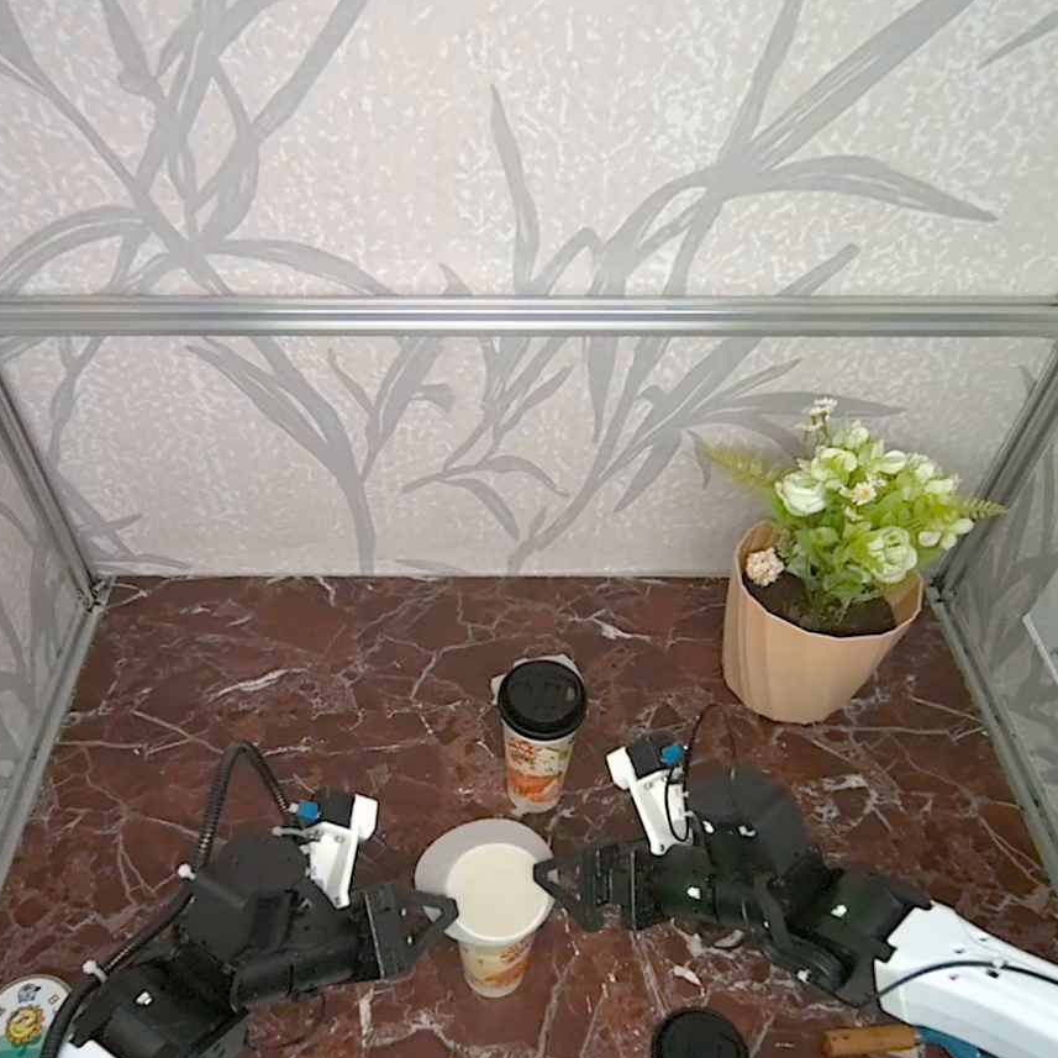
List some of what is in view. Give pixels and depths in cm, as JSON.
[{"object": "left black cup lid", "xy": [537, 699], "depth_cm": 88.1}, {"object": "near printed paper cup", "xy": [538, 767], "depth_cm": 91.9}, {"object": "pink ribbed flower pot", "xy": [788, 656], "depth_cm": 97.2}, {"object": "green white artificial flowers", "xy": [853, 516], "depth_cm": 85.5}]
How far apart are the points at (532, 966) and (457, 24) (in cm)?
85.8
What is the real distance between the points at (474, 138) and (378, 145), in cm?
9.1
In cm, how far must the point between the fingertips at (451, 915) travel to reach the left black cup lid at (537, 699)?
23.3
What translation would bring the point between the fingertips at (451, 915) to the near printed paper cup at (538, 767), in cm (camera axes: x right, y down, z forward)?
8.4, -10.0, 17.5
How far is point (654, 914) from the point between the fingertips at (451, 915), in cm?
16.4
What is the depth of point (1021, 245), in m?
0.923
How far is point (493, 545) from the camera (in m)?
1.231
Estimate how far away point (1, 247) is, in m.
0.920
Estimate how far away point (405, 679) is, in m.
1.132
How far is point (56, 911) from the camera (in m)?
0.938
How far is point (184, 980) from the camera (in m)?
0.600
